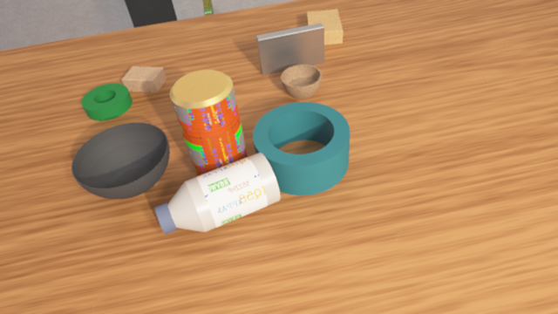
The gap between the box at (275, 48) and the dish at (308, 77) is 2.9 cm.
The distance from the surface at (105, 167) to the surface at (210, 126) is 17.3 cm.
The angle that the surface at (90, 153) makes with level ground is 72°.
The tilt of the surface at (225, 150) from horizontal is 90°.
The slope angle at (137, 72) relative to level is 0°.
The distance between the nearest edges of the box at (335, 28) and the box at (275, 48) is 4.0 cm.
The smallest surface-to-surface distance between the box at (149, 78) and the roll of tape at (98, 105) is 0.6 cm.
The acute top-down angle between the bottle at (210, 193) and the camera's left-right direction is 25°.
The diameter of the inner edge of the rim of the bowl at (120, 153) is 10.7 cm.
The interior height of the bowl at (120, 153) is 4.7 cm.
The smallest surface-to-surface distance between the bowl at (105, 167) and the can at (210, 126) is 2.1 cm.
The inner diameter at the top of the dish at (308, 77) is 5.5 cm.
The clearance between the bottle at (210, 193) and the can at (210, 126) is 0.8 cm.
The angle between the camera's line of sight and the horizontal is 44°.
